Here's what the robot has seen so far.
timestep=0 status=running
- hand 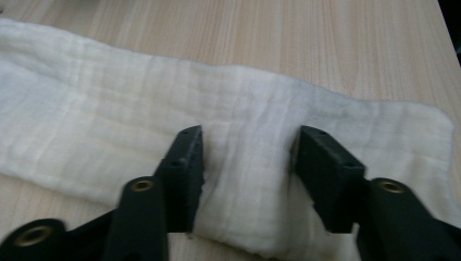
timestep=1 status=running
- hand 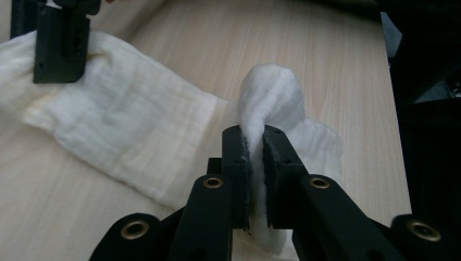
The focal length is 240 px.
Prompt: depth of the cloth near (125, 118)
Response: The z-distance from the camera to the cloth near (125, 118) is 0.142m.

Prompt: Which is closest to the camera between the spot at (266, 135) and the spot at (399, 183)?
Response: Of the spot at (266, 135) and the spot at (399, 183), nearest the camera position is the spot at (266, 135).

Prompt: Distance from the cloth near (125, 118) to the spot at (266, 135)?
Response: The vector from the spot at (266, 135) to the cloth near (125, 118) has a length of 0.087m.

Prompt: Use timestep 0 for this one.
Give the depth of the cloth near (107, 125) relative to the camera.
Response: The range from the camera to the cloth near (107, 125) is 0.122m.

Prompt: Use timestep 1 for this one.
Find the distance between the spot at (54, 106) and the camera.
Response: The z-distance from the camera to the spot at (54, 106) is 0.128m.

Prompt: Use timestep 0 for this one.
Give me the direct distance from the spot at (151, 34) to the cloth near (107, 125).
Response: The straight-line distance between the spot at (151, 34) and the cloth near (107, 125) is 0.065m.

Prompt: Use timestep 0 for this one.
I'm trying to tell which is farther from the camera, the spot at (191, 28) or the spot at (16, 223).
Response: Comparing how far the spot at (191, 28) and the spot at (16, 223) are from the camera, the farther is the spot at (191, 28).

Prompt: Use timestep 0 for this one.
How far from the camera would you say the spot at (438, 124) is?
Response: Looking through the camera, the spot at (438, 124) is about 0.123m away.

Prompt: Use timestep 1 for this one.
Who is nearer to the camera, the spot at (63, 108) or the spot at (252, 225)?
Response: Of the spot at (63, 108) and the spot at (252, 225), the shallower in depth is the spot at (252, 225).

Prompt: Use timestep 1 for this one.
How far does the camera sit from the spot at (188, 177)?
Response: Relative to the camera, the spot at (188, 177) sits at a depth of 0.135m.

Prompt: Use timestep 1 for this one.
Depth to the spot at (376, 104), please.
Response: The range from the camera to the spot at (376, 104) is 0.196m.

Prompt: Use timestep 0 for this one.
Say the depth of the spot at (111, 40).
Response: The estimated depth of the spot at (111, 40) from the camera is 0.145m.

